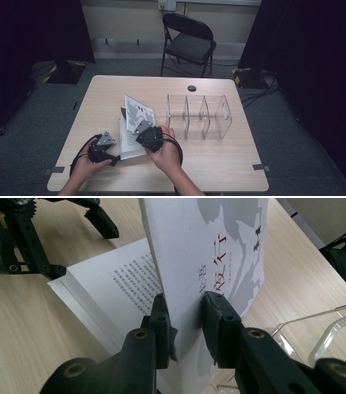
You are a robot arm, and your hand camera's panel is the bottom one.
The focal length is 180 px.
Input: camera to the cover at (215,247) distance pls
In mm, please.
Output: Approx. 105 mm
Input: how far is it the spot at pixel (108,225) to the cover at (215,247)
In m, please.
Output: Approx. 0.162 m
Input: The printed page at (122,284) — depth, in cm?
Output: Approx. 21.3 cm
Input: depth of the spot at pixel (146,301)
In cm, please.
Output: Approx. 21.6 cm
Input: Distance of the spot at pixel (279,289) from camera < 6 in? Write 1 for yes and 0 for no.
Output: 0
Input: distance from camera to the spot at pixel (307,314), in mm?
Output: Approx. 304 mm
